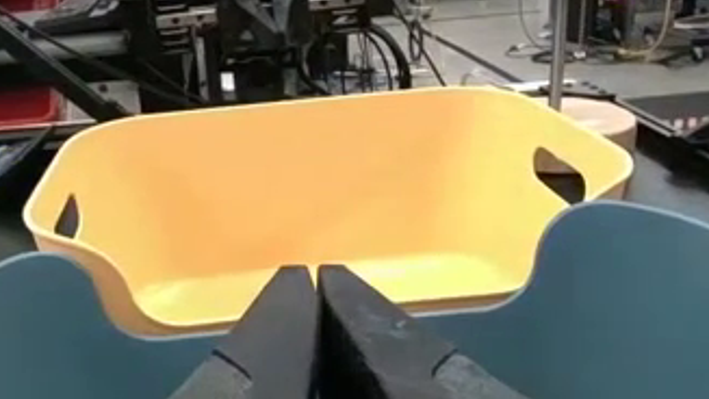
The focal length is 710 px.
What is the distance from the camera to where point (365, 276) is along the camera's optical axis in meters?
0.492

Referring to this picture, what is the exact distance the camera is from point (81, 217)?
1.278 ft

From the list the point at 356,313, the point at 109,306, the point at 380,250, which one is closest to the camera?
the point at 356,313

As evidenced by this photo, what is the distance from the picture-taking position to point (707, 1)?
14.014 ft

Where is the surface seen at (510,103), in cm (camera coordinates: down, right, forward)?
(-6.2, 9.6, 46.5)

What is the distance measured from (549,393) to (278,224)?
0.227 m

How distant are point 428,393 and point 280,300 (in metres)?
0.028

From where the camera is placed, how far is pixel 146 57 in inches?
40.25

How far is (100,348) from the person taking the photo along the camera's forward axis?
0.933 ft

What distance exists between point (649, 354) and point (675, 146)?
17.78 inches

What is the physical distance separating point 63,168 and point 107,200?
0.175ft

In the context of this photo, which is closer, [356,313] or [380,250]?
[356,313]

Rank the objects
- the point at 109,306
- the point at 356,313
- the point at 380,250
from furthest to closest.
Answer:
1. the point at 380,250
2. the point at 109,306
3. the point at 356,313

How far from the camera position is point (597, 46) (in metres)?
4.196

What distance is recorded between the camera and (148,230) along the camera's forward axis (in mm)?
467

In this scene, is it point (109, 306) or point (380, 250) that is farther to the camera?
point (380, 250)

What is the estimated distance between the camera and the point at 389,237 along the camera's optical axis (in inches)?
20.22

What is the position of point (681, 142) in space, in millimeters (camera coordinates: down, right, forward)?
(-53, 291, 688)

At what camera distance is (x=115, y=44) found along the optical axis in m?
1.034

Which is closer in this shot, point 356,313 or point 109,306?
point 356,313

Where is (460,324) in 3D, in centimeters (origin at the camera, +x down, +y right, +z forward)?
(5.4, 4.4, 31.8)

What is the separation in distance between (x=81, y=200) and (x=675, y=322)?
301 millimetres

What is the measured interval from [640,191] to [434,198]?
203mm
